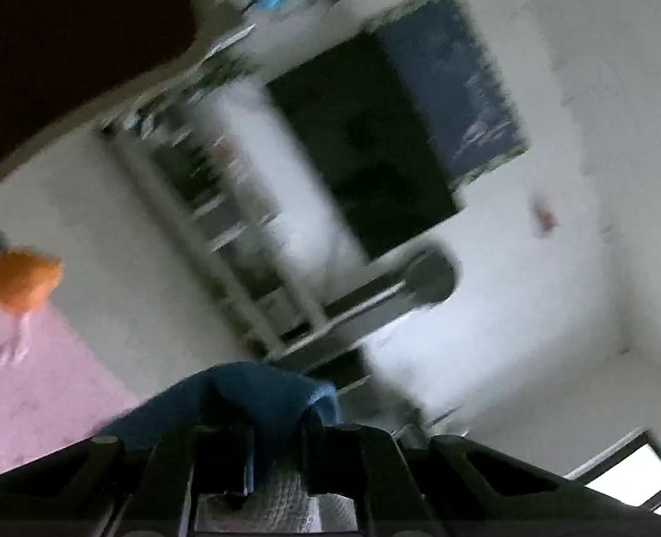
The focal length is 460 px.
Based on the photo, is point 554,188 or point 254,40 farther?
point 554,188

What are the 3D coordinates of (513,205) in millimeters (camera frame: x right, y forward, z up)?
(1183, 2803, 410)

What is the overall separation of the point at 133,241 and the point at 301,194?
1.012m

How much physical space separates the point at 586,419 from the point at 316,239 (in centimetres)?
251.9

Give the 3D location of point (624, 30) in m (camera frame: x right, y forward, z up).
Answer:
(1.574, 1.823, 1.256)

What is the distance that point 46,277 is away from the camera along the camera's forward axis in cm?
57.0

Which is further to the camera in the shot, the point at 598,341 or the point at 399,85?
the point at 598,341

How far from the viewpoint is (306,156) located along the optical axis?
8.342 ft

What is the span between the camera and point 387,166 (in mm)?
2608

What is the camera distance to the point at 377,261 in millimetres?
2815

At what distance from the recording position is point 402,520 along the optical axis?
63 mm

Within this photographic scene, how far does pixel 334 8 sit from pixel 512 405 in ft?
10.052

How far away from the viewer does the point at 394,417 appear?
2.867 metres

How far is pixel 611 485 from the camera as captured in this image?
2.629 metres

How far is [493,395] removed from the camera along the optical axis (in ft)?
10.824

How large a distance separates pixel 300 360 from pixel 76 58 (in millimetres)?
2465

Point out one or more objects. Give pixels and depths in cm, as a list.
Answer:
- blue garment (259, 394): 12.5 cm

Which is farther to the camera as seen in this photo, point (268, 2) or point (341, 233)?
point (341, 233)
